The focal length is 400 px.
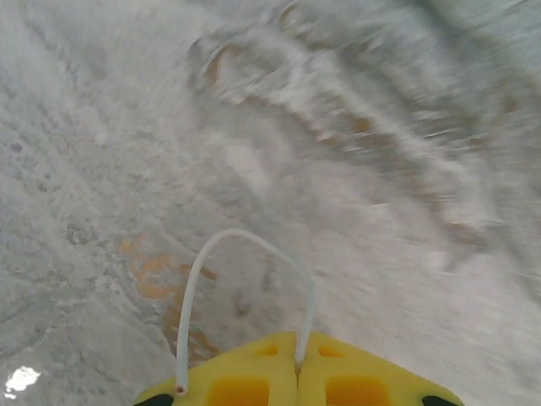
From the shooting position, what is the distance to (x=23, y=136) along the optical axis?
107mm

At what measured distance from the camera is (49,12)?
109mm

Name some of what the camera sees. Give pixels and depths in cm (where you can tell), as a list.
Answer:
- marbled grey-and-white tabletop (418, 164): 11.9 cm
- thin whitish-cream cable (233, 233)

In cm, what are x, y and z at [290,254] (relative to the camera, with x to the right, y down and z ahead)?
(0.6, 1.5, 11.3)

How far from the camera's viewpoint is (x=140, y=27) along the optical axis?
0.366 ft

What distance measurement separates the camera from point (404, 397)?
62 mm

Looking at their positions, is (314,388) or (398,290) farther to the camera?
(398,290)

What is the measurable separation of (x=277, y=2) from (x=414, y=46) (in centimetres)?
4.4

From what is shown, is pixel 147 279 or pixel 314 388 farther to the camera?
pixel 147 279

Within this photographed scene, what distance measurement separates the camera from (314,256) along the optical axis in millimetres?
114

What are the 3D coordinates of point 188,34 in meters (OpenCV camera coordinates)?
(-0.023, -0.047, 0.113)

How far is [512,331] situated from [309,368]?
3.31 inches

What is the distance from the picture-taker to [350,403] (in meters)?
0.07

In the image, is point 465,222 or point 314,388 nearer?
point 314,388

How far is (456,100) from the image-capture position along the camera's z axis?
121 mm

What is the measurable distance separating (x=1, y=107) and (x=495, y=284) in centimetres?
15.0

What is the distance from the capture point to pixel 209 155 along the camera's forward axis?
11.2 cm

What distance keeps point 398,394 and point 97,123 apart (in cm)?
9.7
